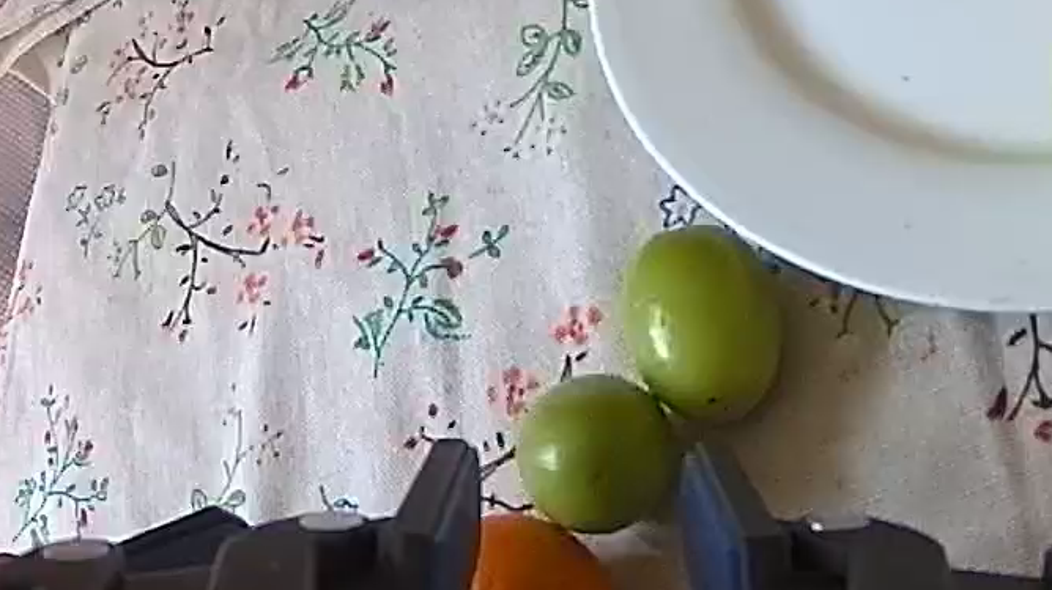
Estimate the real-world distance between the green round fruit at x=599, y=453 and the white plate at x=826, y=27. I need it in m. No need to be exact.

0.10 m

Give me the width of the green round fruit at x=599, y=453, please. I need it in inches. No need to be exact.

1 in

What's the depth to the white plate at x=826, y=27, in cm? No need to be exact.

23 cm

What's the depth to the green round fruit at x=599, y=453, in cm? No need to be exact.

19 cm

